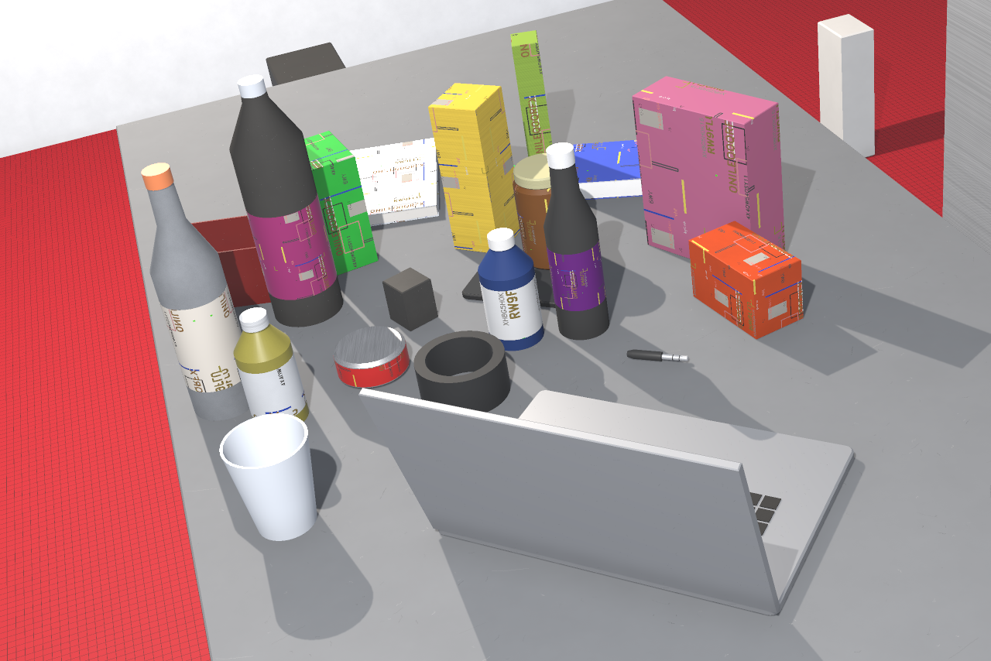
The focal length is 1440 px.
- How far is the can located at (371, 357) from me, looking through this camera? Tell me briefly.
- The can located at (371, 357) is at a depth of 1.64 metres.
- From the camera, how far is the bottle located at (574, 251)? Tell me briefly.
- Seen from the camera, the bottle located at (574, 251) lies at a depth of 1.60 metres.
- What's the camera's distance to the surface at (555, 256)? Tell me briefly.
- The estimated depth of the surface at (555, 256) from the camera is 1.62 metres.
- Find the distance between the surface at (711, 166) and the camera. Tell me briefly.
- The depth of the surface at (711, 166) is 1.68 metres.
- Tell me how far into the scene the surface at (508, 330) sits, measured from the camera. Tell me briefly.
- From the lens, the surface at (508, 330) is about 1.65 metres away.
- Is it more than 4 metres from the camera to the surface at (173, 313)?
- no
